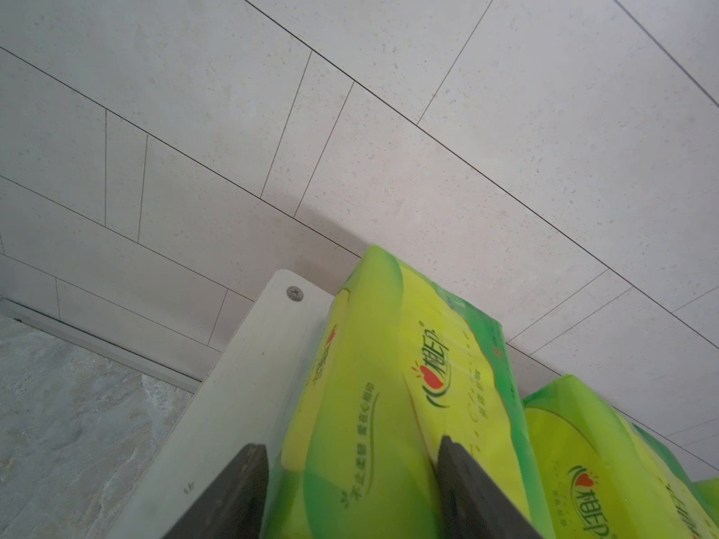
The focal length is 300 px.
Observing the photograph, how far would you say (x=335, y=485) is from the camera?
73mm

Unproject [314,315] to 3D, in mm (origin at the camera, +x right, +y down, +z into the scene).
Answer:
(-30, 29, 202)

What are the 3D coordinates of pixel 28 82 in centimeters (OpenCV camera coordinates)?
(-28.7, -15.3, 26.6)

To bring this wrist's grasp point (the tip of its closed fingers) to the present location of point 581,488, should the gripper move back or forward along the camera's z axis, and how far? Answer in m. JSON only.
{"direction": "forward", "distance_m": 0.061}

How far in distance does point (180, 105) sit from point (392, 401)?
289mm

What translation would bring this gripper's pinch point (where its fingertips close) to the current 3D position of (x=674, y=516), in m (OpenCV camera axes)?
(0.153, 0.056, 0.049)

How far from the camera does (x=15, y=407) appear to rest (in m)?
0.34

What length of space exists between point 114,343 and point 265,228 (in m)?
0.34

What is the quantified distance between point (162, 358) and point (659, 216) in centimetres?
62.9

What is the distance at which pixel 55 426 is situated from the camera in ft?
1.14

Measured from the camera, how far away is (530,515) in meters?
0.10

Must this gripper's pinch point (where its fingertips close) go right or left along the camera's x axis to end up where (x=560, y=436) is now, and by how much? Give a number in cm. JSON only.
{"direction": "right", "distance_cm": 12.0}

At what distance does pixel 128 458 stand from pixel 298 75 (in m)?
0.45

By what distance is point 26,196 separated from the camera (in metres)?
0.33

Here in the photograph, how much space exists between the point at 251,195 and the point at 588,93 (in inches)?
11.68

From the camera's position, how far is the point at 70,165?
0.991 ft

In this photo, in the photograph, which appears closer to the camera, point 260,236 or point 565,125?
point 565,125

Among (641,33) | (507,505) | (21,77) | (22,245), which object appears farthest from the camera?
(22,245)

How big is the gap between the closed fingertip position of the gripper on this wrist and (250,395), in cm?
7.3

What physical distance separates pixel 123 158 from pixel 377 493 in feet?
1.16

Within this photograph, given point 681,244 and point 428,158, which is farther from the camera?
point 681,244

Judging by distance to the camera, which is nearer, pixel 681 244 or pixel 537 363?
pixel 681 244

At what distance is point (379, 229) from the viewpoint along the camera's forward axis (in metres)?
0.31

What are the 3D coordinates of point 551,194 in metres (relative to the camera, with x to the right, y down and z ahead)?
(0.178, -0.064, 0.285)

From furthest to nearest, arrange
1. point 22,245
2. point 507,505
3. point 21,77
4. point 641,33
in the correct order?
1. point 22,245
2. point 21,77
3. point 641,33
4. point 507,505

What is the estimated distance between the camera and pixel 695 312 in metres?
0.32

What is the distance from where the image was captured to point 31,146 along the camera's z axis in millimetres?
296
